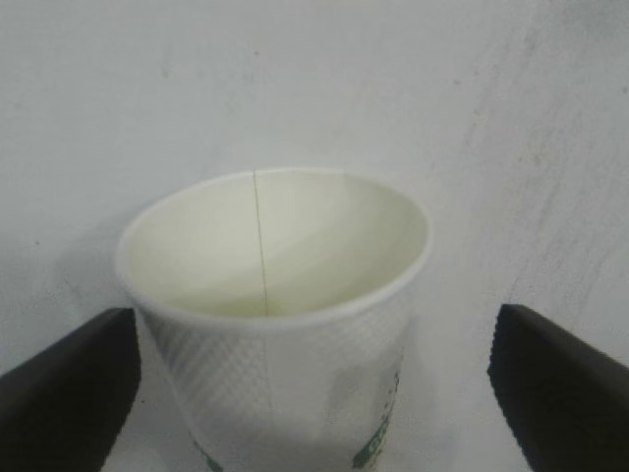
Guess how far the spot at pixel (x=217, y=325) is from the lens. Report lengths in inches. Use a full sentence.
The range from the camera to the spot at pixel (x=217, y=325) is 4.4 inches.
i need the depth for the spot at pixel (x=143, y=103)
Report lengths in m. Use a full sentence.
Seen from the camera, the spot at pixel (x=143, y=103) lies at a depth of 0.196 meters.
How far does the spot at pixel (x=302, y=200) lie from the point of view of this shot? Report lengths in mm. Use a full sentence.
Seen from the camera, the spot at pixel (x=302, y=200) lies at a depth of 199 millimeters.
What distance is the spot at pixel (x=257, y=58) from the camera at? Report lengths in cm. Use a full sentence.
The spot at pixel (x=257, y=58) sits 18.6 centimeters from the camera.
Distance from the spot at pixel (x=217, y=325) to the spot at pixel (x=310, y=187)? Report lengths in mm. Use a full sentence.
The 3D distance between the spot at pixel (x=310, y=187) and the spot at pixel (x=217, y=325) comes to 94 millimeters.
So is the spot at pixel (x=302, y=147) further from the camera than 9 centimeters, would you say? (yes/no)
yes
